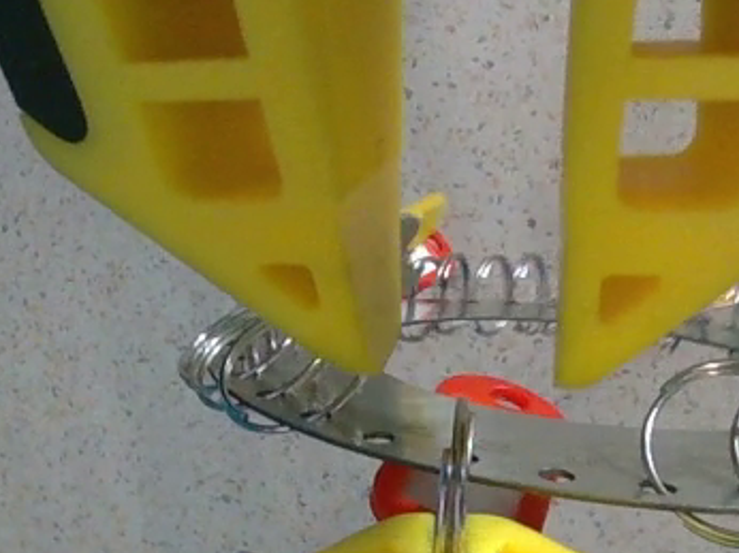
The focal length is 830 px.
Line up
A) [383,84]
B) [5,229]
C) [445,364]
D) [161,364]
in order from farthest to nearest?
[5,229]
[161,364]
[445,364]
[383,84]

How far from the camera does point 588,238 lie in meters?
0.065

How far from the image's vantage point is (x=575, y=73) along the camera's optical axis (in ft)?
0.187

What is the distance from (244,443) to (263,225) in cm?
32.5

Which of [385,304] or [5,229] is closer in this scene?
[385,304]

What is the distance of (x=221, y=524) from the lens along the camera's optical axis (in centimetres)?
39.4

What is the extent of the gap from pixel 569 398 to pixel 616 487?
0.750ft

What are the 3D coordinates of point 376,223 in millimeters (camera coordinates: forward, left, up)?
(84, -1, 5)

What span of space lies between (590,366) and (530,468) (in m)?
0.029

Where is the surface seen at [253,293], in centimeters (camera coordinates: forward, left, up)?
(7.6, 1.0, -0.2)

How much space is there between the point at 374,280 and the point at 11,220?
37.8cm

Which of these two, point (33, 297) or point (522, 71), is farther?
point (33, 297)

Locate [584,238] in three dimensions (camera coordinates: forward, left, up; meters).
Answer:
(0.065, -0.017, 0.003)

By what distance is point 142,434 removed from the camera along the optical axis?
40.5 cm

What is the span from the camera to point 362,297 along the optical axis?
0.255 ft

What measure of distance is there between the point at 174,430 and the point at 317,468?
74 mm

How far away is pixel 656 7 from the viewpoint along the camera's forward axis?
0.930 ft

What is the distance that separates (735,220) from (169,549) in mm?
391

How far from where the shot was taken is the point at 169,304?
0.387m

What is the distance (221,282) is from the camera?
0.249 feet

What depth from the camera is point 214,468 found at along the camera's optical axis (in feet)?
1.282

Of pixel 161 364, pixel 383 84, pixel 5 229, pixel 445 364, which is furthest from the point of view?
pixel 5 229
